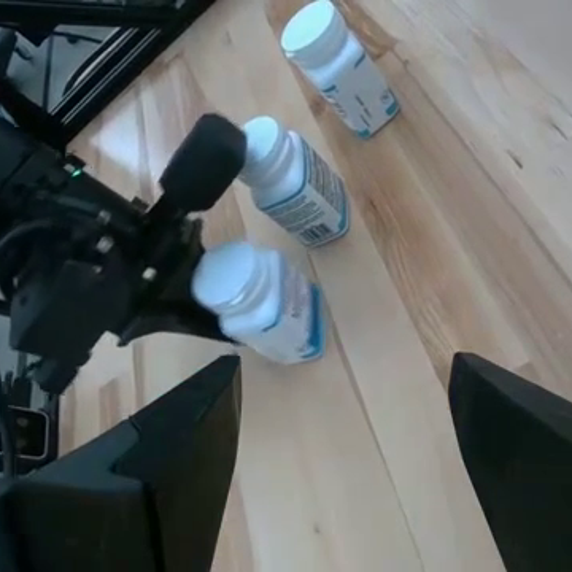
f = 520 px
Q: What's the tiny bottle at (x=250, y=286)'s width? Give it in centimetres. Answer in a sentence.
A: From the image, the width of the tiny bottle at (x=250, y=286) is estimated at 5.2 cm.
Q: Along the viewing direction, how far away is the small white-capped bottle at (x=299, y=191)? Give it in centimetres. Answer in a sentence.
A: The distance from the camera to the small white-capped bottle at (x=299, y=191) is 30.7 cm.
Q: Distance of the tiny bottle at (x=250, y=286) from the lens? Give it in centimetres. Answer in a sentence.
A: From the viewpoint of this photo, the tiny bottle at (x=250, y=286) is 26.9 cm away.
